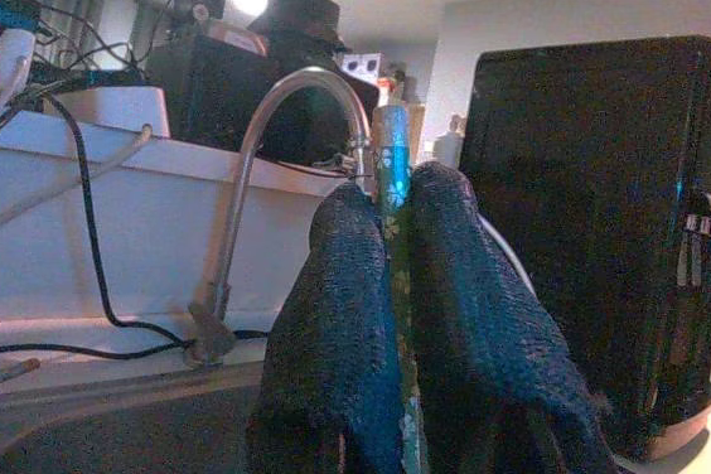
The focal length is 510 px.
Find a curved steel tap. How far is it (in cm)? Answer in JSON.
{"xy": [246, 161], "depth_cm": 51.9}
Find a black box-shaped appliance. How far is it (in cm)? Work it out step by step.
Position in the image: (603, 235)
Edges: (603, 42), (603, 422)
Apparent size = 422 − 42 = 380 px
True size ≈ 38.8 cm
Distance from the camera = focal length × true size / apparent size = 510 × 38.8 / 380 = 52.1 cm
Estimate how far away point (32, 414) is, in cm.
38.6
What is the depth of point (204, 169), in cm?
53.2
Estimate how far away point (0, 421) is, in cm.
37.0
